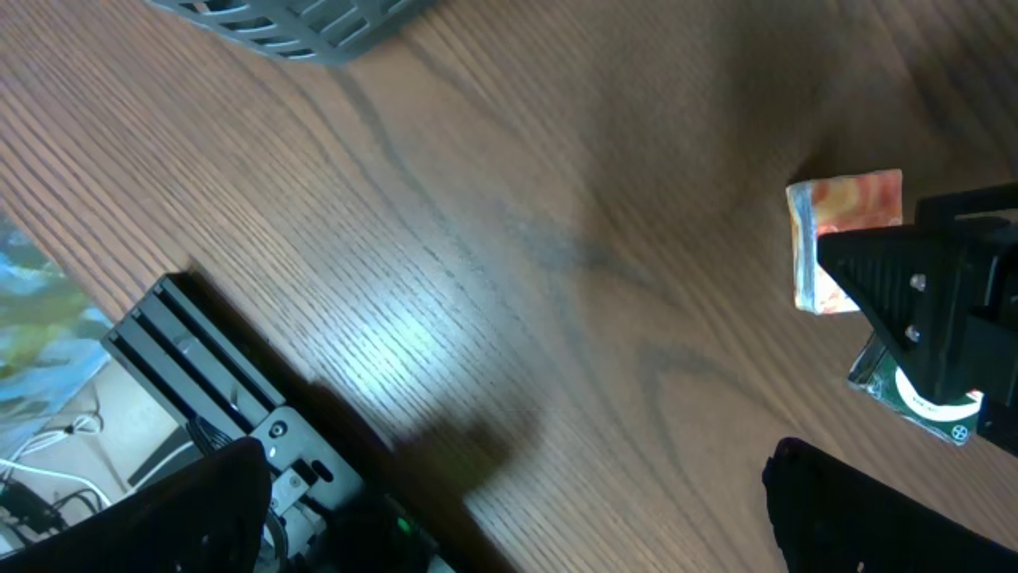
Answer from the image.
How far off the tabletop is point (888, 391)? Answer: Its height is 0.7 inches.
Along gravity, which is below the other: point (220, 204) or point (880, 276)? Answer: It's point (220, 204).
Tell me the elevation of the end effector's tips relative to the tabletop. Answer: I'd estimate 8.8 inches.
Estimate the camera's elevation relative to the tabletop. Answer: It's 12.5 inches up.
